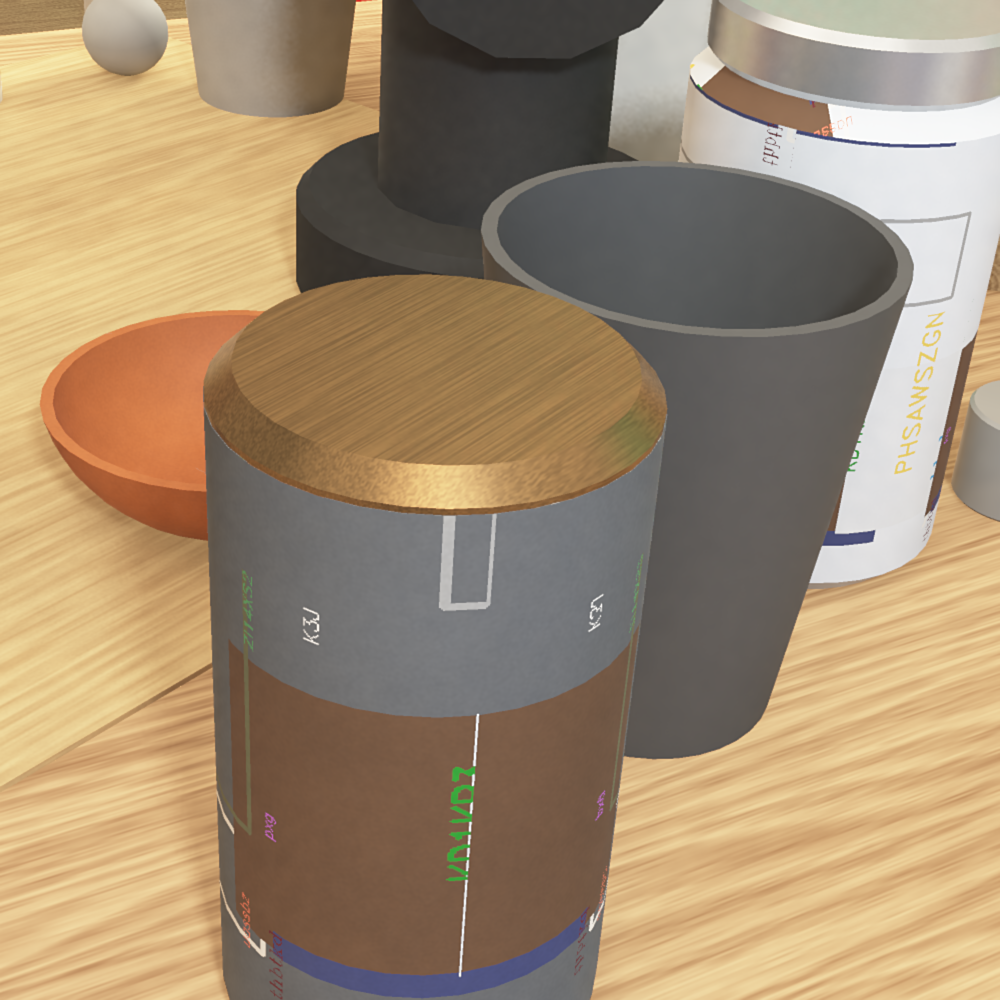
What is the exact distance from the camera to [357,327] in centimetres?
25.2

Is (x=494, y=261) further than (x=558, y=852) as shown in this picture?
Yes

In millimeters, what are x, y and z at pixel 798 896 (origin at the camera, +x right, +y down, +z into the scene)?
(57, 76, 330)

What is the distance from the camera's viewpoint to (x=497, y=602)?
9.00 inches

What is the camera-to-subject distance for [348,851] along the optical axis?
0.252 meters

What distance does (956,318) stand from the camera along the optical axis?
0.385m

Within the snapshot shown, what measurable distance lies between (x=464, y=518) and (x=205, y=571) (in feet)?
0.653

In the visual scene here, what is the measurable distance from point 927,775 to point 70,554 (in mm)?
203

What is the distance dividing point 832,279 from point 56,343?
24.5cm

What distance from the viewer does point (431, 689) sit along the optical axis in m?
0.234

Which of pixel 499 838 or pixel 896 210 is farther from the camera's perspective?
pixel 896 210

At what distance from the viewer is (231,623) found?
0.247 meters

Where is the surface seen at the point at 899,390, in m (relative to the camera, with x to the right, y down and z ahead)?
(0.089, -0.024, 0.387)

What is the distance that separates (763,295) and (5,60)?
0.454 m

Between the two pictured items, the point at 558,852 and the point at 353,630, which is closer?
the point at 353,630

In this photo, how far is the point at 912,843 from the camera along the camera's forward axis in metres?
0.345

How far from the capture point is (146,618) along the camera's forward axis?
391mm
